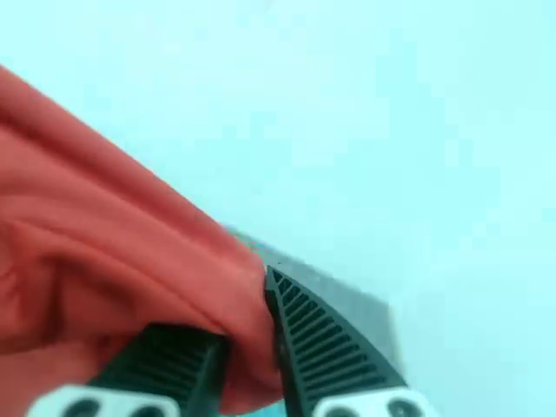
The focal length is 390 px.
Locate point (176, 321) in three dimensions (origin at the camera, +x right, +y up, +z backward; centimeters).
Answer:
(-2.8, -2.9, -10.1)

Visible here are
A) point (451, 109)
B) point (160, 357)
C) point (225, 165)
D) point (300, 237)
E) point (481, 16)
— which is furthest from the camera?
point (300, 237)

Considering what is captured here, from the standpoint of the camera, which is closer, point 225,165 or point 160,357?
point 160,357

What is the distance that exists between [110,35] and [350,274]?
554mm

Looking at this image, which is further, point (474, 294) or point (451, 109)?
point (474, 294)

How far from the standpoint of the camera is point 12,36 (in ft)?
1.634

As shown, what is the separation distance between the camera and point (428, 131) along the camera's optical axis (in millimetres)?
565

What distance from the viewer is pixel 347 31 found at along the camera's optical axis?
1.621ft

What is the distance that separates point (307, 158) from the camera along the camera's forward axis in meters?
0.599

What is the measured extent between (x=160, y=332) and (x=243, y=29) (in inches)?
18.80

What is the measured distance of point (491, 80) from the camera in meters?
0.520

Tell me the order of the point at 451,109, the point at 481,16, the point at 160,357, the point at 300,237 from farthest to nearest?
the point at 300,237, the point at 451,109, the point at 481,16, the point at 160,357

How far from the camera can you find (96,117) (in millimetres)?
573

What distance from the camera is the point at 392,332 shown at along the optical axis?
0.709 meters

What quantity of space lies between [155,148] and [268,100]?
194mm

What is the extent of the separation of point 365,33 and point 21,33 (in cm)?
43.8

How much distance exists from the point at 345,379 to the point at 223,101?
0.511 m

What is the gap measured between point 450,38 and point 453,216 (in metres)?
0.291

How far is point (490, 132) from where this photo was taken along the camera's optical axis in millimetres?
561

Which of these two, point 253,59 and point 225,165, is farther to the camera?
point 225,165

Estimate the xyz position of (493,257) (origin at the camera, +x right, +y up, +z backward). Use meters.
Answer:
(0.357, -0.084, -0.676)

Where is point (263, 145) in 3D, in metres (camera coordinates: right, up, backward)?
(-0.034, 0.096, -0.590)

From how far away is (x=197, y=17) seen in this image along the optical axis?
496mm
